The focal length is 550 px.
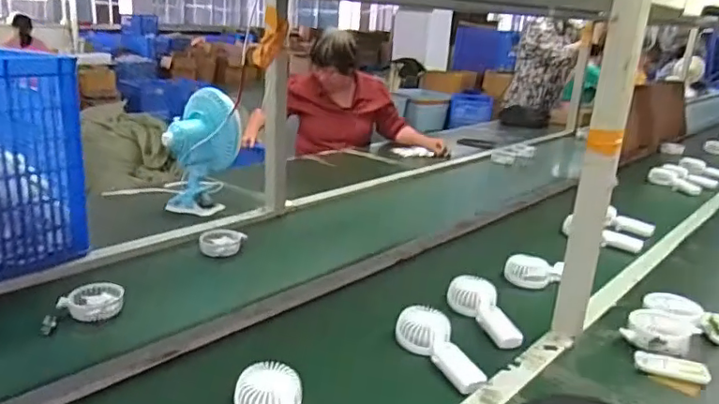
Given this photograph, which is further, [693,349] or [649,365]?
[693,349]

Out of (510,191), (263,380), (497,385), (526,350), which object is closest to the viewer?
(263,380)

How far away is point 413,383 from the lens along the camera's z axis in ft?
2.761

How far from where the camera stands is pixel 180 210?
1486 millimetres

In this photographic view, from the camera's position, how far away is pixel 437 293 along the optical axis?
1.124 m

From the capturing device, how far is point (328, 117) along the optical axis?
8.235 feet

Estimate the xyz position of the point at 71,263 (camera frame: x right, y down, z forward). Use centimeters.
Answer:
(-59.2, 12.8, 109.6)

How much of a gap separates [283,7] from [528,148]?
1.664 meters

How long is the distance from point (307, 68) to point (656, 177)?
5.074ft

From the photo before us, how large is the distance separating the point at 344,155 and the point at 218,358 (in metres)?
1.786

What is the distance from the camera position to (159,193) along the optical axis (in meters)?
1.672

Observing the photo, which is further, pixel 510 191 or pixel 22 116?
pixel 510 191

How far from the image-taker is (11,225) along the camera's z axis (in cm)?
102.4

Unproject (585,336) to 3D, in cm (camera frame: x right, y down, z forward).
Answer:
(39.9, 23.9, 101.1)

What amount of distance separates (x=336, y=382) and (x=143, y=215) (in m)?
1.068

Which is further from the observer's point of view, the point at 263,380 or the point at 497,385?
the point at 497,385

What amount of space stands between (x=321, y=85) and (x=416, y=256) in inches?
53.43

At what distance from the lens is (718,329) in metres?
1.022

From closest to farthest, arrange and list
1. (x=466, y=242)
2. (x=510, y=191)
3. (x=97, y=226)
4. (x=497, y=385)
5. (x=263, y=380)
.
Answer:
(x=263, y=380), (x=497, y=385), (x=466, y=242), (x=97, y=226), (x=510, y=191)

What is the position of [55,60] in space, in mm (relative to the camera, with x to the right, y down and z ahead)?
(-587, -274, 1016)

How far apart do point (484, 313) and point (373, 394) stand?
31.6 cm

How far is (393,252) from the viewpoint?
1.328 m

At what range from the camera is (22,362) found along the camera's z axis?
0.842 meters
